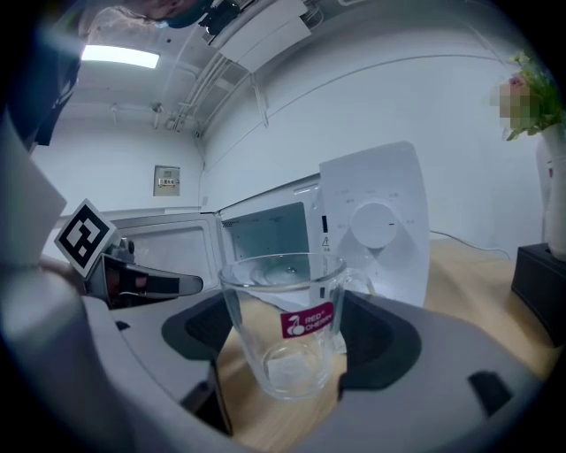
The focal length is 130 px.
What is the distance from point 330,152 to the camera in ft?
2.98

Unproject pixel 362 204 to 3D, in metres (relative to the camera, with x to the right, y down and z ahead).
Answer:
(0.071, -0.020, 0.113)

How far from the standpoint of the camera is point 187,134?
2077 mm

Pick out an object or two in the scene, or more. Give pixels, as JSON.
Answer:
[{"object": "clear glass cup", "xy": [287, 323]}]

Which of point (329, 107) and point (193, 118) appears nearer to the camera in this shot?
point (329, 107)

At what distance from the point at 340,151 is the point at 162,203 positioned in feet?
8.84

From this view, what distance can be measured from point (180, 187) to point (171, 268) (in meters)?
2.59

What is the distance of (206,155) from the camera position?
7.490ft

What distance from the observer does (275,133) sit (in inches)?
47.98

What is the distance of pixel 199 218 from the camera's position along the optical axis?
1.083 ft

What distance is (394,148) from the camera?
0.09 metres

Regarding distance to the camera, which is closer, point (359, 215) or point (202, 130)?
point (359, 215)

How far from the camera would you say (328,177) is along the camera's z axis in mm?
132

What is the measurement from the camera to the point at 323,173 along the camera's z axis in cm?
13.5

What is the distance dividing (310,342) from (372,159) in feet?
0.48

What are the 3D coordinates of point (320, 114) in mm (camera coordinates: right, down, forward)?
(294, -949, 915)

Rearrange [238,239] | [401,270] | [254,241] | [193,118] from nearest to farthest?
[401,270] → [238,239] → [254,241] → [193,118]

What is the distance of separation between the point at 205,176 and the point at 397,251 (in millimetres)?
2915
